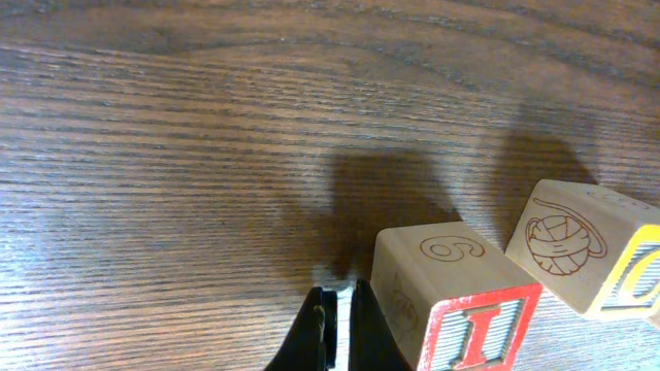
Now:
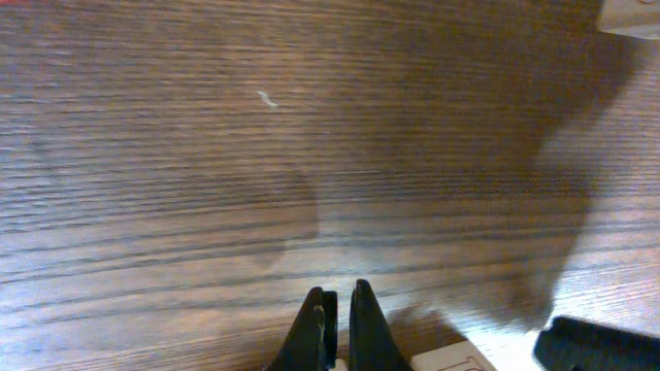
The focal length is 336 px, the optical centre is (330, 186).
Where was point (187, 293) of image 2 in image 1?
[553, 33]
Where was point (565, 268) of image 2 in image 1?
out of view
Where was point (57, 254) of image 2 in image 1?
out of view
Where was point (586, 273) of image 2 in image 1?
out of view
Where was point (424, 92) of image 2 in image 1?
out of view
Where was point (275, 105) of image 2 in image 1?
out of view
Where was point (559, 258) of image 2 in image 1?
out of view
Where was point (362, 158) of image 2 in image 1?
out of view
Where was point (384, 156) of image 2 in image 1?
out of view
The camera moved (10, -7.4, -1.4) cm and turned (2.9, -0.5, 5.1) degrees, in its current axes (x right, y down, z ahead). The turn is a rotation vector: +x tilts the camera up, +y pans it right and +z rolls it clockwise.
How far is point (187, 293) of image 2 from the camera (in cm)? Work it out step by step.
Match in image 1: (553, 33)
Lens distortion: small
Corrected for the turn = (553, 33) rotated by (-2.9, 0.5, -5.1) degrees = (539, 33)
Shift in x = 539 - 187 = 352 px
Pixels from centre = 539 - 330 = 209 px
Depth = (focal length * move right - pixels from centre * move ahead) / shift = (336 * 10 - 209 * (-1.4)) / 352 = (3360 - (-292.6)) / 352 = 3652.6 / 352 = 10.4 cm
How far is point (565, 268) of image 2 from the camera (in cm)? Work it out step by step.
Match in image 1: out of view, so can't triangulate
Depth by eye: about 15.3 cm
